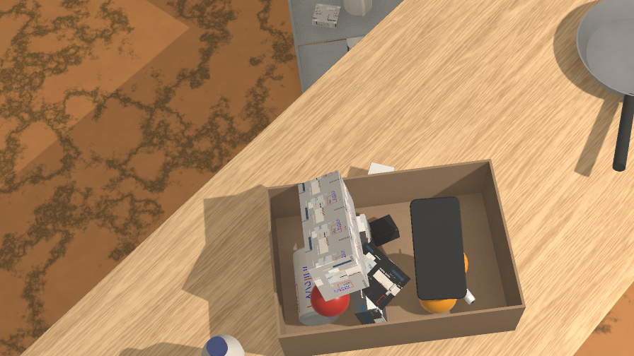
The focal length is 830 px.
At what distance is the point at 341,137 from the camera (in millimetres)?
1559

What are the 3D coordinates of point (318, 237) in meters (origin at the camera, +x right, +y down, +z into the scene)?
(0.002, 0.090, 1.255)

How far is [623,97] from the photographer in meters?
1.555

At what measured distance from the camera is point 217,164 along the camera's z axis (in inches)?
103.90

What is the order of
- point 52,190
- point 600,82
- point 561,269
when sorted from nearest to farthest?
1. point 561,269
2. point 600,82
3. point 52,190

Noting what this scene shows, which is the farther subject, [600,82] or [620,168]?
[600,82]

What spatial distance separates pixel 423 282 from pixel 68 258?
5.015 feet

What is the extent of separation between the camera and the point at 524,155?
1.515 metres

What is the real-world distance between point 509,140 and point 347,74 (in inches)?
13.29

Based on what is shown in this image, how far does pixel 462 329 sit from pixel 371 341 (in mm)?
147

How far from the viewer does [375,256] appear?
1.330 m

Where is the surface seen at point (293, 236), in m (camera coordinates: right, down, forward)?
(-0.042, 0.103, 1.469)

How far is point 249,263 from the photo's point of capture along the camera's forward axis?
57.28 inches

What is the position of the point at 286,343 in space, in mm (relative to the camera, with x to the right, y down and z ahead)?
(-48, 259, 1295)

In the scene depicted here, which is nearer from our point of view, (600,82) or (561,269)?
(561,269)

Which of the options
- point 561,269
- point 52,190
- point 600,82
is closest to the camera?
point 561,269

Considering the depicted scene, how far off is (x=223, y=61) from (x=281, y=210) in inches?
57.48

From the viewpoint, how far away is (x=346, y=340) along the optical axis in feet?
4.307

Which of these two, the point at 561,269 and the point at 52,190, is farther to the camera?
the point at 52,190

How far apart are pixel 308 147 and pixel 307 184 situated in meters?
0.200

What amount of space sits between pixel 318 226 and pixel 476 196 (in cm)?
35.2

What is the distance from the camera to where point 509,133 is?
60.56 inches

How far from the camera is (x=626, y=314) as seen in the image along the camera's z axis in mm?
2325
